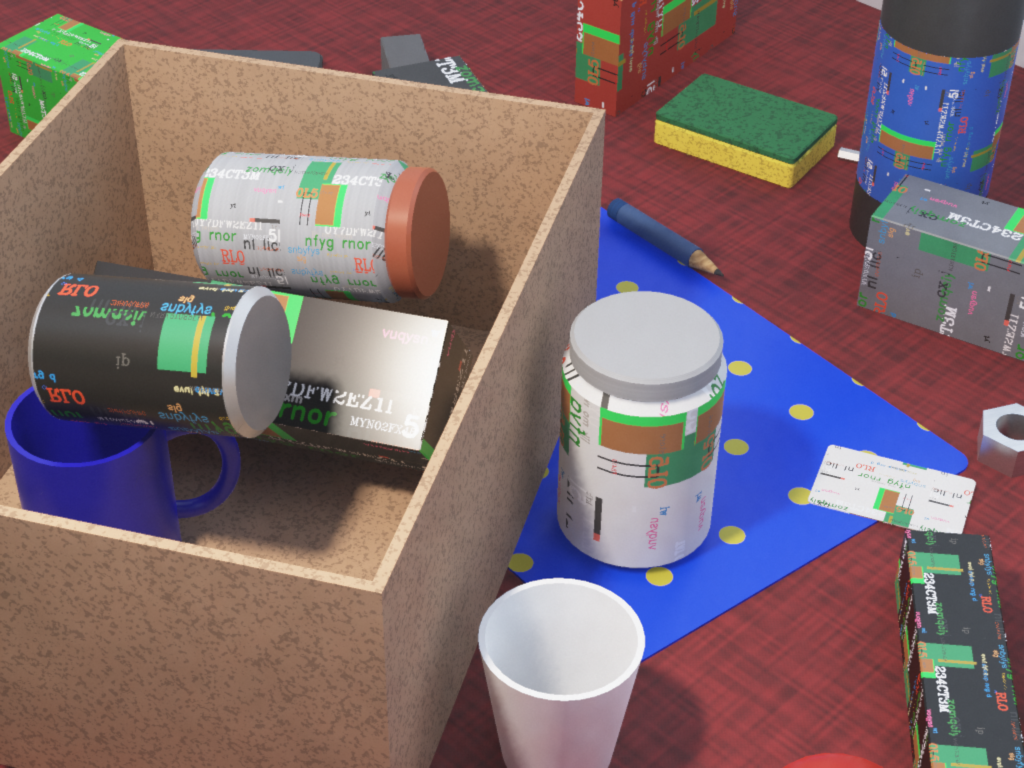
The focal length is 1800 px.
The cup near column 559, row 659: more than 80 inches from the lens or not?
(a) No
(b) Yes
(a)
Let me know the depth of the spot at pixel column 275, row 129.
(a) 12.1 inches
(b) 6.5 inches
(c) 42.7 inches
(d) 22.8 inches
(c)
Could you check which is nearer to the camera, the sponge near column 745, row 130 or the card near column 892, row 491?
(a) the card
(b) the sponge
(a)
